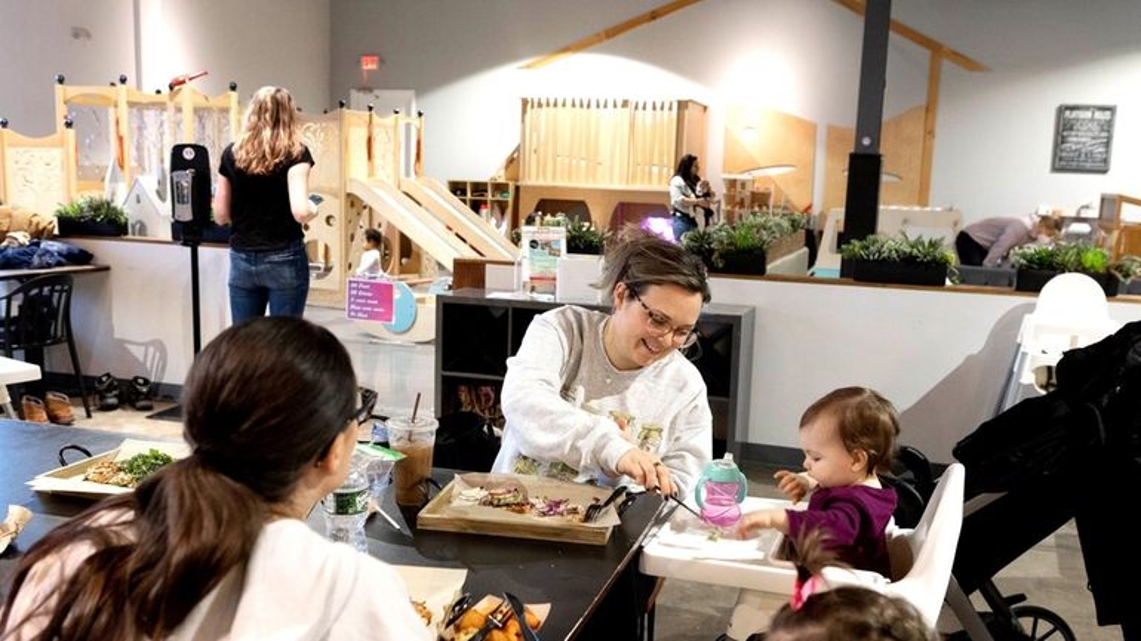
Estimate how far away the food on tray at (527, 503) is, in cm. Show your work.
Edges: (454, 492), (585, 510)
True size ≈ 24.9 cm
Size in the image = √((585 - 454)² + (510 - 492)²) = 132 px
Focal length ≈ 990 px
Depth = focal length × true size / size in the image = 990 × 24.9 / 132 = 186.8 cm
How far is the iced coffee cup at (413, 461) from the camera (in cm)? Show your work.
Edges: (409, 415), (409, 507)
True size ≈ 17.6 cm
Size in the image = 507 - 415 = 92 px
Depth = focal length × true size / size in the image = 990 × 17.6 / 92 = 189.4 cm
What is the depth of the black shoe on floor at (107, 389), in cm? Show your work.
Edges: (107, 372), (107, 410)
True size ≈ 22.1 cm
Size in the image = 410 - 372 = 38 px
Depth = focal length × true size / size in the image = 990 × 22.1 / 38 = 575.8 cm
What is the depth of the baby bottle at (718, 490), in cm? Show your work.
Edges: (726, 454), (726, 527)
True size ≈ 15.0 cm
Size in the image = 527 - 454 = 73 px
Depth = focal length × true size / size in the image = 990 × 15.0 / 73 = 203.4 cm
